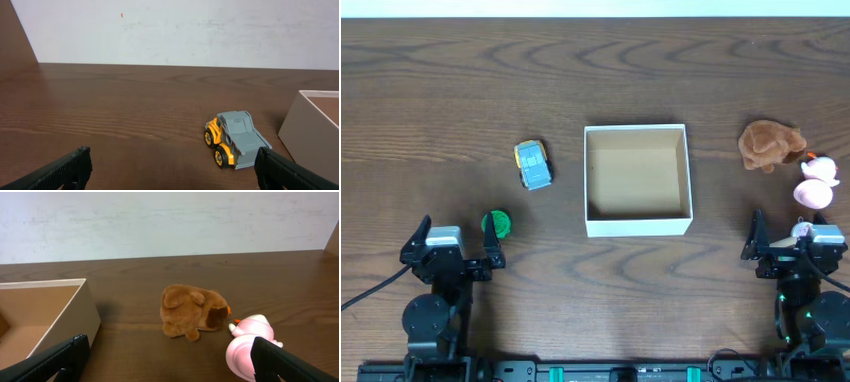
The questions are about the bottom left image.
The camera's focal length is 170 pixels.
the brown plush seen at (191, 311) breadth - 113 mm
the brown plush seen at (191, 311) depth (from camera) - 274 mm
